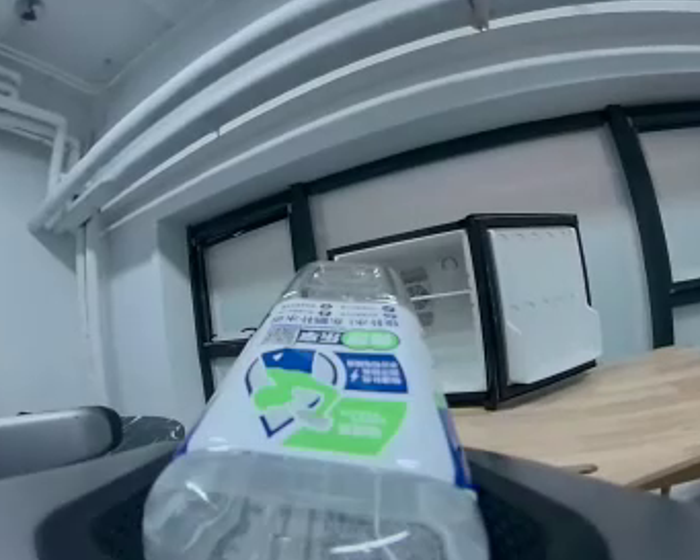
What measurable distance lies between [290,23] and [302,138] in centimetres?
59.2

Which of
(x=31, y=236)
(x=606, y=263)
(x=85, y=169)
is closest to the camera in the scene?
(x=606, y=263)

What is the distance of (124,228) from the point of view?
1.970 m

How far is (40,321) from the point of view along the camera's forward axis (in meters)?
1.594

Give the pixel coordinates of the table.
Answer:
[668,405]

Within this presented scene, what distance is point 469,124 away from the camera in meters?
1.298

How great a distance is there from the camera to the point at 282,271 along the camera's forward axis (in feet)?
5.846

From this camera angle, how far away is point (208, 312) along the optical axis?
1.980 meters

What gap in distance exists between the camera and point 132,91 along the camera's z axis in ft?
6.172

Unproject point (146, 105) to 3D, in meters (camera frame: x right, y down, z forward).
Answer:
(-0.856, -0.770, 1.079)

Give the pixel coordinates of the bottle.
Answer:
(319, 454)

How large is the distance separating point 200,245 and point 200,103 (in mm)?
1064

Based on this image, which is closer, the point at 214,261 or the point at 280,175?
the point at 280,175

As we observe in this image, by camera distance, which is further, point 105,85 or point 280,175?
point 105,85

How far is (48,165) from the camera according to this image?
1801mm

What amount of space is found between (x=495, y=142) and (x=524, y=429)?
133.3cm

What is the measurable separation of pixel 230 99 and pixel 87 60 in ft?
6.281

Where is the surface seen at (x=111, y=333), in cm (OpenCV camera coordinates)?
(-176.2, 38.5, 189.4)

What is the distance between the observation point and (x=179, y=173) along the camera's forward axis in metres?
1.675
